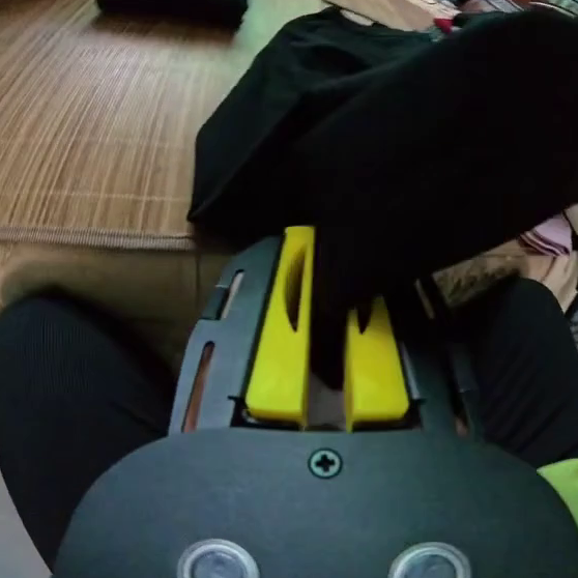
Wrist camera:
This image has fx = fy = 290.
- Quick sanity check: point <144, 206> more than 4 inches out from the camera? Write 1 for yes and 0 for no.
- 1
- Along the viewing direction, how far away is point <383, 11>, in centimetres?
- approximately 61.3 centimetres
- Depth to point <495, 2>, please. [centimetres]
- approximately 81.8 centimetres
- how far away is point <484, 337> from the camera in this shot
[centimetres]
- approximately 34.1 centimetres
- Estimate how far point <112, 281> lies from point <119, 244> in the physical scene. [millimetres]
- approximately 31 millimetres
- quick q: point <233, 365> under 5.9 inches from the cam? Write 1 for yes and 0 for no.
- 1
